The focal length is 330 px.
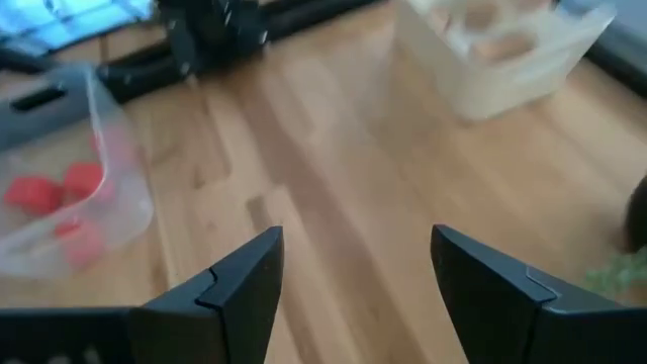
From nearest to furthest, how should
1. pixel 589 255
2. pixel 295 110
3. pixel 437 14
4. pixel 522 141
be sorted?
1. pixel 589 255
2. pixel 522 141
3. pixel 295 110
4. pixel 437 14

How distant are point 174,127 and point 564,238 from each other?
0.424 m

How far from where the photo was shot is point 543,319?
5.7cm

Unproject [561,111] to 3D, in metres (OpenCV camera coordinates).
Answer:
(0.243, -0.074, 0.340)

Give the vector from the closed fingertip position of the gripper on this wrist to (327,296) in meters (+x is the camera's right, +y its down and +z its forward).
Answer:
(-0.013, 0.078, 0.167)

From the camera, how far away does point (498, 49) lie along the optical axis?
1.218 ft

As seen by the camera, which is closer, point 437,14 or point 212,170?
point 212,170

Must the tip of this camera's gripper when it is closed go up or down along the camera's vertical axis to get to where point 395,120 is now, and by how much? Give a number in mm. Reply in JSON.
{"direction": "up", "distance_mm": 86}

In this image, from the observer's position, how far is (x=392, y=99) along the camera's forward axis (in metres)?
0.378

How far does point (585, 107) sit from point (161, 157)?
46.7 centimetres

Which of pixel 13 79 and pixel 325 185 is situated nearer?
pixel 325 185

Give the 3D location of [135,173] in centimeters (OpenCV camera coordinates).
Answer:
(-20.8, -0.9, 34.8)

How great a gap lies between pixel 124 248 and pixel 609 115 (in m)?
0.507

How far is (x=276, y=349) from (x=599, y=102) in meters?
0.400

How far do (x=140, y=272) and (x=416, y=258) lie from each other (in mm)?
256

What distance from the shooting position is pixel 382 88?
1.277 feet

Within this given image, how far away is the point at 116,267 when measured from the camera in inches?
12.32

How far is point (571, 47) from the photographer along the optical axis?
0.285 metres

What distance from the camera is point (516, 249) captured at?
0.907 feet

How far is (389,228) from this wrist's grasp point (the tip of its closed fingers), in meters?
0.197

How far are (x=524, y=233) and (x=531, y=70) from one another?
14.7cm

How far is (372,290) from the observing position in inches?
10.78

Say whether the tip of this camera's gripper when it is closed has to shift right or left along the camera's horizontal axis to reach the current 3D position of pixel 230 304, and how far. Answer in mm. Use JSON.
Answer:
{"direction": "left", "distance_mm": 30}

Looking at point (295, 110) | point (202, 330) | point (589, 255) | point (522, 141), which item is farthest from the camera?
point (295, 110)

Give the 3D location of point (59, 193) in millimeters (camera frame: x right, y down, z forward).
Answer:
(-295, 13, 353)

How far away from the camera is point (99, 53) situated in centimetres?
49.8

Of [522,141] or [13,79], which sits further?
[13,79]
